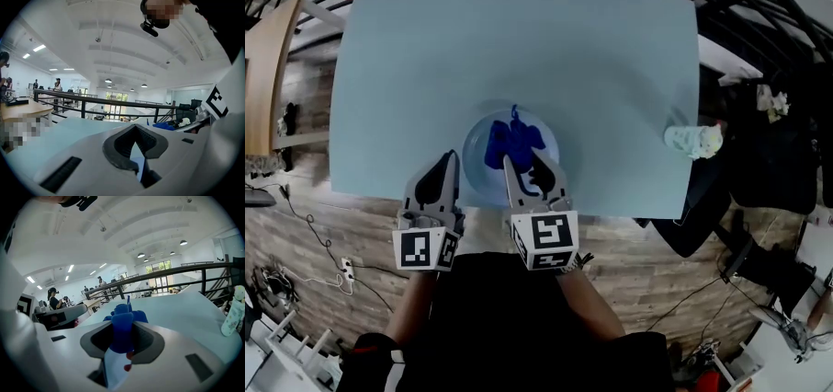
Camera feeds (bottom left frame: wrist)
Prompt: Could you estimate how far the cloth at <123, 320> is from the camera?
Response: I'd estimate 89 mm.

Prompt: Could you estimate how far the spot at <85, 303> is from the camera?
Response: I'd estimate 1328 mm.

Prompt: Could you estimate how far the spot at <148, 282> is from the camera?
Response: I'd estimate 7120 mm.

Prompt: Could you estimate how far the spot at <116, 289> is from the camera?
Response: I'd estimate 3829 mm.

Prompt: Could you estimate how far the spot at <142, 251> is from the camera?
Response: I'd estimate 4923 mm.

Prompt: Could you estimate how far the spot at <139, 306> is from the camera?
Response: I'd estimate 568 mm.

